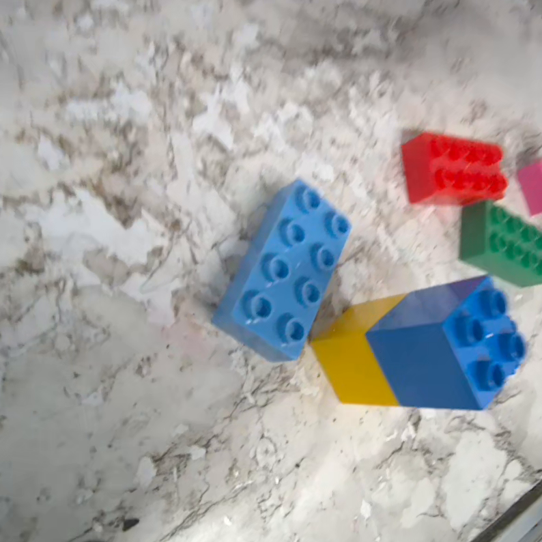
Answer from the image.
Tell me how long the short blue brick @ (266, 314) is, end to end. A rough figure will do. 66 millimeters
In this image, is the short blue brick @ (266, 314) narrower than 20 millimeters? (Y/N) N
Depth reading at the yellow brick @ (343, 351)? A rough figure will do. 186 millimeters
